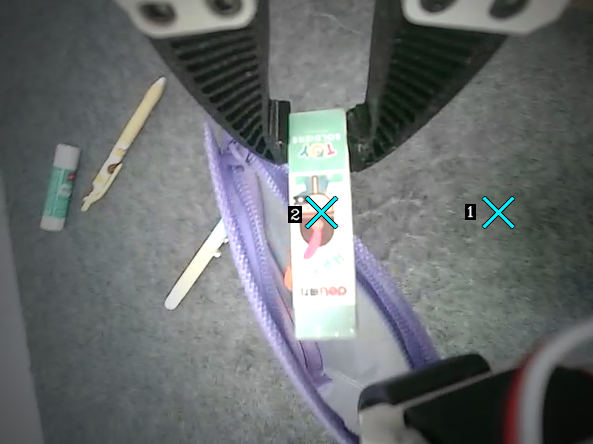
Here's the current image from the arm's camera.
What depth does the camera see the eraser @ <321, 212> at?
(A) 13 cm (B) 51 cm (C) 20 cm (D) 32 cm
(A)
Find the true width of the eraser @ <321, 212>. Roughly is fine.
2 cm.
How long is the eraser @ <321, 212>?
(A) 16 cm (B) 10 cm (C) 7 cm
(C)
